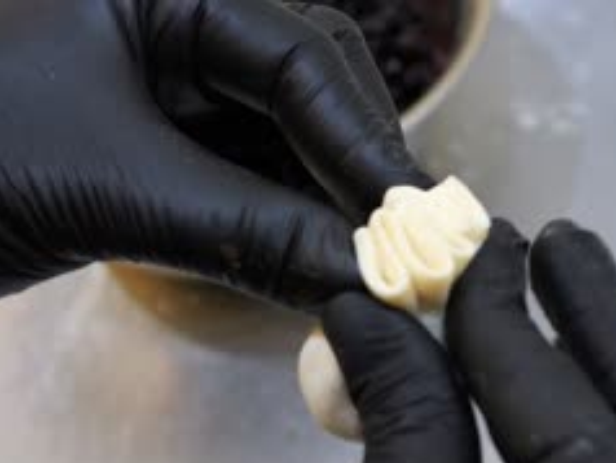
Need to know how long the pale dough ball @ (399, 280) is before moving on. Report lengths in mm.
I'd say 50mm.
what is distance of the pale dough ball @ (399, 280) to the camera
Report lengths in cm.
Looks like 32.6cm.
